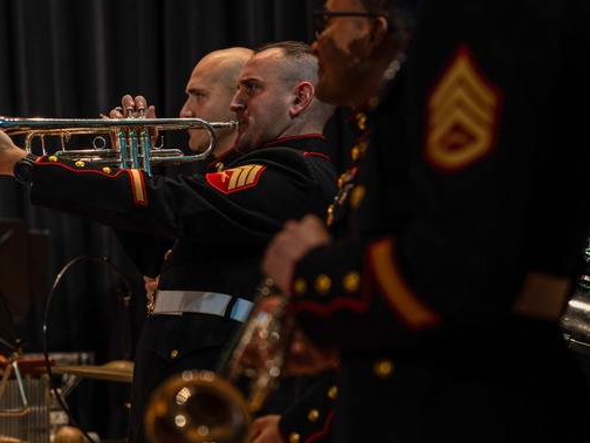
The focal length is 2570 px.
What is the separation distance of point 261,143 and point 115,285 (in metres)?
5.60

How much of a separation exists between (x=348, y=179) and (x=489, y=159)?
39.7 inches

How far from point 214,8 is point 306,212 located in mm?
5582

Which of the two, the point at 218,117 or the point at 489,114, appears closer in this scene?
the point at 489,114

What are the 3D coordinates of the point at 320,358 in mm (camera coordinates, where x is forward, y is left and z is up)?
(3377, -33, -179)

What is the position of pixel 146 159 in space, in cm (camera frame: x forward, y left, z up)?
(732, 42, 18)

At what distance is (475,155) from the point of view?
288 centimetres

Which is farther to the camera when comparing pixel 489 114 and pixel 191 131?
pixel 191 131

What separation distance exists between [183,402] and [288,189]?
2859 mm

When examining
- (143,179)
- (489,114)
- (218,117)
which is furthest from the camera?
(218,117)

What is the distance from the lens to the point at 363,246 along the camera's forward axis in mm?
3078

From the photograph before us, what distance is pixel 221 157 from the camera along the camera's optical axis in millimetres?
7081

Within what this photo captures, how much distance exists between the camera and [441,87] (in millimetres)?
2982

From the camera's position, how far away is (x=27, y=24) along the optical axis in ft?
42.1

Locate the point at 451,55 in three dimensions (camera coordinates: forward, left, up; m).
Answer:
(2.98, -0.18, 0.19)

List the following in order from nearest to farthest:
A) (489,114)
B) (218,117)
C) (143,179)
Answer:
(489,114) < (143,179) < (218,117)

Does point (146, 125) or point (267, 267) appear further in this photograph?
point (146, 125)

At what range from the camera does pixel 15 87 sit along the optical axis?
13.1 meters

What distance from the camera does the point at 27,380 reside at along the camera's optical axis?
10.0 m

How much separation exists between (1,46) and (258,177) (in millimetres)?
7034

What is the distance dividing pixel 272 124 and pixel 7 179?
6.50m

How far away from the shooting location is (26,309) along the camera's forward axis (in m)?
10.5

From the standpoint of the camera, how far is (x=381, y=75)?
3.90 meters
